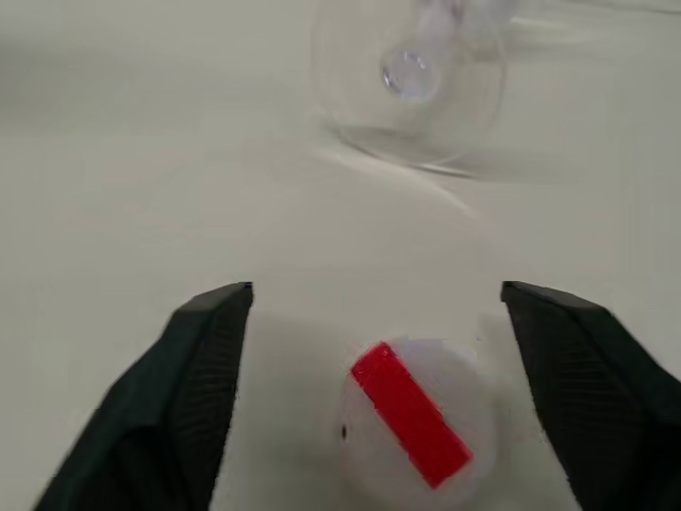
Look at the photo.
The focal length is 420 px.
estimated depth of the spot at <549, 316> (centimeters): 8.1
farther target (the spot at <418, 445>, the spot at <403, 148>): spot at <403, 148>
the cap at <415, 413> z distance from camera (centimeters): 9.7
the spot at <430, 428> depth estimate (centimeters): 9.5
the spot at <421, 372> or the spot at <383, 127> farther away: spot at <383, 127>
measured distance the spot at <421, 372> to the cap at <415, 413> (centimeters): 1.1
